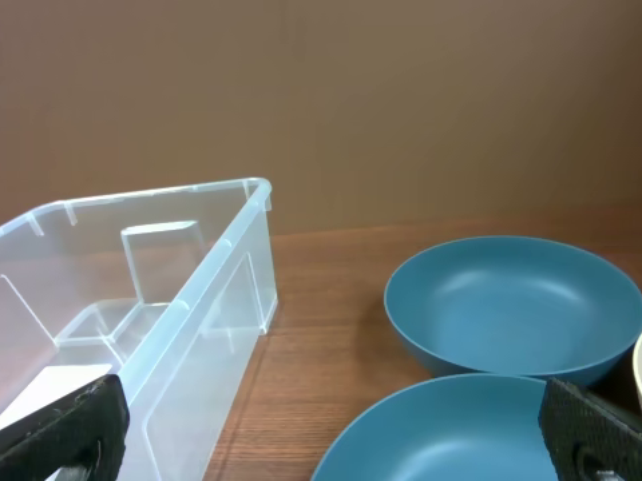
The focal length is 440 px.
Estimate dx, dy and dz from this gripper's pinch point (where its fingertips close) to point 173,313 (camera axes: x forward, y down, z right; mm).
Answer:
(156, 7, -89)

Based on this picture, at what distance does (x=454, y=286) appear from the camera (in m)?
0.433

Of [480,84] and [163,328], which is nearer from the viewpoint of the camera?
[163,328]

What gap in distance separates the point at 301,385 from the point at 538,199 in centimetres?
42.5

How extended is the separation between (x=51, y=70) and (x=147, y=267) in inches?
12.55

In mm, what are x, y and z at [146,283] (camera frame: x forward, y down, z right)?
(511, 50, -200)

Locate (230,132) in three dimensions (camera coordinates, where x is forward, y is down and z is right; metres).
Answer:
(0.599, -0.147, -0.122)

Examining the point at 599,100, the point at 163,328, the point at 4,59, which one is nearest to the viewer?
the point at 163,328

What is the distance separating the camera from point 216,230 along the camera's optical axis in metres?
0.476

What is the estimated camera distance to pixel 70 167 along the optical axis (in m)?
0.655

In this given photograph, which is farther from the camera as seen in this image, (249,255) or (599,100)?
(599,100)

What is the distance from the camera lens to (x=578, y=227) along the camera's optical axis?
1.703 ft

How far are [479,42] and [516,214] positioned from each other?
230mm

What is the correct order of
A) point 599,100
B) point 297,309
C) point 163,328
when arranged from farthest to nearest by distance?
point 599,100 → point 297,309 → point 163,328

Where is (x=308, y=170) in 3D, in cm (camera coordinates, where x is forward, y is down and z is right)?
(60.7, -9.8, -1.7)

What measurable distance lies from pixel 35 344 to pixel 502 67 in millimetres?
601

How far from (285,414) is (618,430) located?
11.69 inches

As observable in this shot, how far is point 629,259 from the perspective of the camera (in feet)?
1.436

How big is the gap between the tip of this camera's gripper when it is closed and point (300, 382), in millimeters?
284

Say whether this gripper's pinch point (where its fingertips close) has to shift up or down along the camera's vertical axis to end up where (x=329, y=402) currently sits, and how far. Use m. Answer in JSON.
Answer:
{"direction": "down", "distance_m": 0.092}

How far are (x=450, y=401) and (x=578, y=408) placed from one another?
0.692 feet

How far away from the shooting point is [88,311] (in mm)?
521

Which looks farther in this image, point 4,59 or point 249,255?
point 4,59

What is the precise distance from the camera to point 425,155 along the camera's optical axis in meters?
0.577

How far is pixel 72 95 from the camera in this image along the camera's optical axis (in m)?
0.605

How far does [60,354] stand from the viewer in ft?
1.502

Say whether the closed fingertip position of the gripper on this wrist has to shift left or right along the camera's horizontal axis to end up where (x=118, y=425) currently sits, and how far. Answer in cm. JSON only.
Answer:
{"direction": "left", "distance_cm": 4.8}
